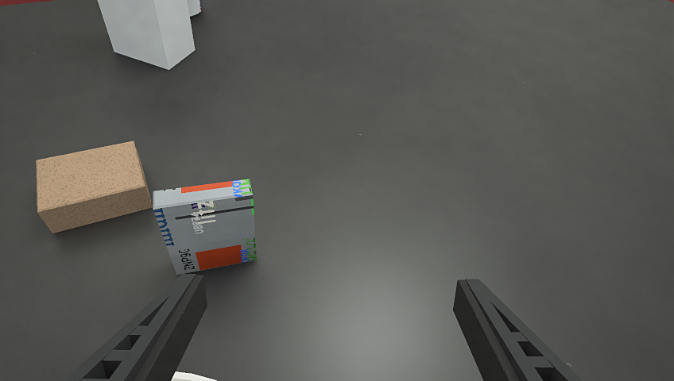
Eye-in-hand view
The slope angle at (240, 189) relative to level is 0 degrees.
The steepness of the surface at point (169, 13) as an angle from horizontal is 90 degrees.
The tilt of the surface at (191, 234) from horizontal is 90 degrees.
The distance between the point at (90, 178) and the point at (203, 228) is 8.5 cm.
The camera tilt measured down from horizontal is 48 degrees.
